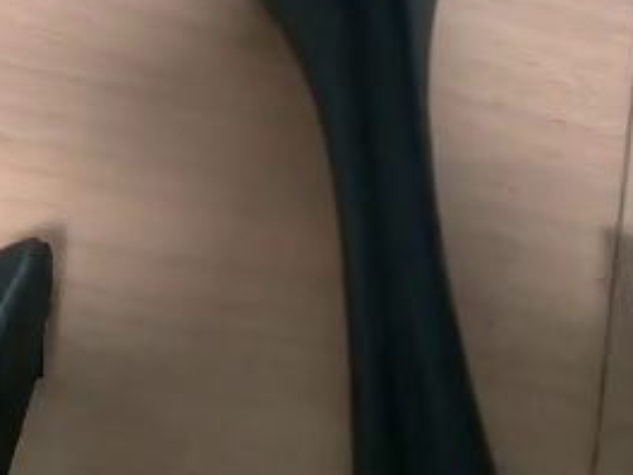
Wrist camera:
the black utensil handle near x=406, y=409 distance to camera: 12.3 cm
depth of point x=183, y=377: 13.6 cm
distance from camera to point x=564, y=274: 14.8 cm
point x=111, y=344/point x=610, y=25 farther from lens: point x=610, y=25
